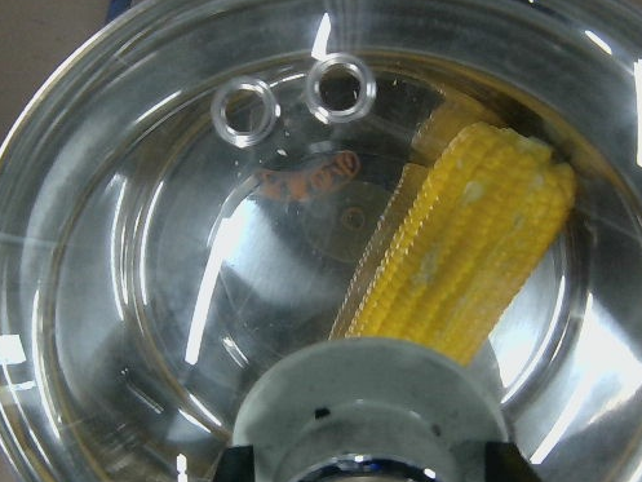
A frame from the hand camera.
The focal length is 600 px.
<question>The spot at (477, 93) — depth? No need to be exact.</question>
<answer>approximately 220 millimetres</answer>
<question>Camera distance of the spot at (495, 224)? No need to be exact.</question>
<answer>approximately 209 millimetres</answer>
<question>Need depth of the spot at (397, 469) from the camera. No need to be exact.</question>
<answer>approximately 130 millimetres</answer>
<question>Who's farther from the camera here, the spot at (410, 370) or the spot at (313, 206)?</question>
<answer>the spot at (313, 206)</answer>
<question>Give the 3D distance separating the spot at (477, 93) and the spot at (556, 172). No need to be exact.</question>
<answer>approximately 41 millimetres</answer>
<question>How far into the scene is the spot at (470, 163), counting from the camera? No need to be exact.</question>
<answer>approximately 209 millimetres</answer>
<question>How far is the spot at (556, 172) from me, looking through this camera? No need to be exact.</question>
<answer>approximately 207 millimetres</answer>
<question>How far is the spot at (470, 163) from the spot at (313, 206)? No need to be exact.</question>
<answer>approximately 89 millimetres</answer>
